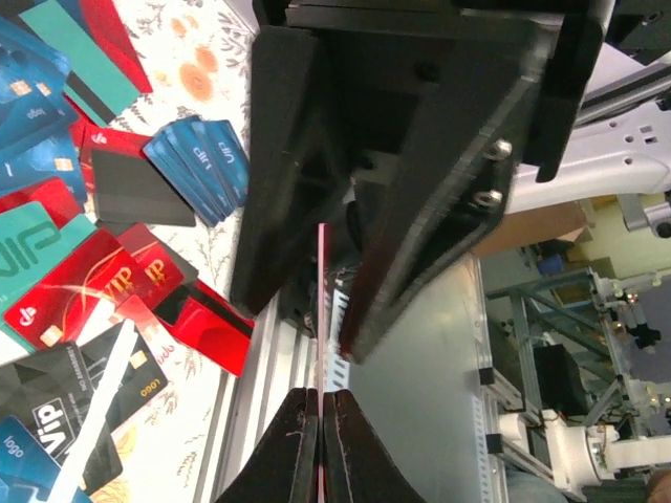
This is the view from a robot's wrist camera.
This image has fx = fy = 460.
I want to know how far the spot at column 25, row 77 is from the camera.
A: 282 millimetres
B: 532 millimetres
A: 282 millimetres
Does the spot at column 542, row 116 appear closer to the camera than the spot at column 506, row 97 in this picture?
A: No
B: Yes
A: No
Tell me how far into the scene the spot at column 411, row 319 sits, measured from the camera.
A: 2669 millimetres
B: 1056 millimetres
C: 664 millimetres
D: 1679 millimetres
C: 664 millimetres
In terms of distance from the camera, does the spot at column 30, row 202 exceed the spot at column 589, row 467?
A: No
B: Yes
A: No
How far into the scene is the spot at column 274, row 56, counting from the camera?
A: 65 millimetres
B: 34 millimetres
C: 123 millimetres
C: 123 millimetres
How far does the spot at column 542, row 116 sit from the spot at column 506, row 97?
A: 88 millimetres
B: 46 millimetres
B: 46 millimetres
